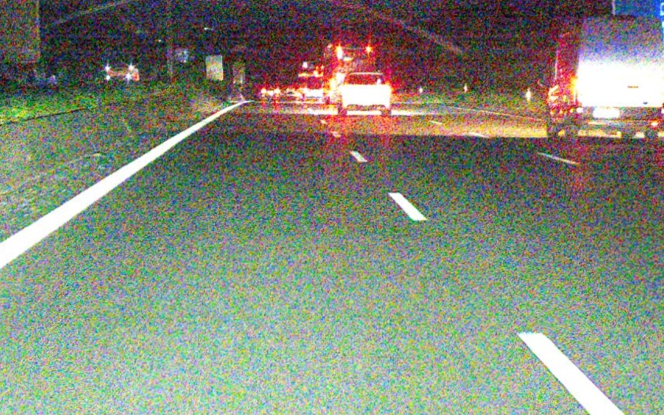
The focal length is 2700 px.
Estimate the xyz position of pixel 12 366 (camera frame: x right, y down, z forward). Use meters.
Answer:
(-1.61, 0.80, 13.64)

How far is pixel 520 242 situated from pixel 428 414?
1211 cm

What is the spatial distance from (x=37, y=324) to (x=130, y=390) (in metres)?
3.48

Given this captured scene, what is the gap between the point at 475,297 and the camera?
59.4ft

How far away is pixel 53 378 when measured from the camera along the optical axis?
13333 mm

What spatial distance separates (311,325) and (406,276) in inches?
152

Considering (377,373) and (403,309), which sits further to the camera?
(403,309)

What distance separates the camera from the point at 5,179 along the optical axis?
30.8 metres

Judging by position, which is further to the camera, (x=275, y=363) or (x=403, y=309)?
(x=403, y=309)

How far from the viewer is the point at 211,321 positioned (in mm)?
16210

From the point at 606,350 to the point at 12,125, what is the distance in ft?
63.3

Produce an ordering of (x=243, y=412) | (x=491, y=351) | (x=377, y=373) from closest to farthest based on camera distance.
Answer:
(x=243, y=412), (x=377, y=373), (x=491, y=351)

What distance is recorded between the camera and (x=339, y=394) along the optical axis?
1254cm

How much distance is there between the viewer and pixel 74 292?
18208 mm

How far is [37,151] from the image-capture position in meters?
35.8

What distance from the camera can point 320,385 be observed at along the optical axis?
42.5 feet

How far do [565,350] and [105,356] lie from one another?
2512 mm

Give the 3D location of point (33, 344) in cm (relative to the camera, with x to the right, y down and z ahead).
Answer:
(-162, 74, 1472)

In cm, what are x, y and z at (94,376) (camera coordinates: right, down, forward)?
(-117, 83, 1329)

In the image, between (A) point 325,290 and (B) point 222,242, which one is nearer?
(A) point 325,290

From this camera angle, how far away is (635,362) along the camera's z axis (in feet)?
46.3

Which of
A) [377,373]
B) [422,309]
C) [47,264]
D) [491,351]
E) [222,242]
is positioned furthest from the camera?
[222,242]

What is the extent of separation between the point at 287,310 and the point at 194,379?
12.5 feet
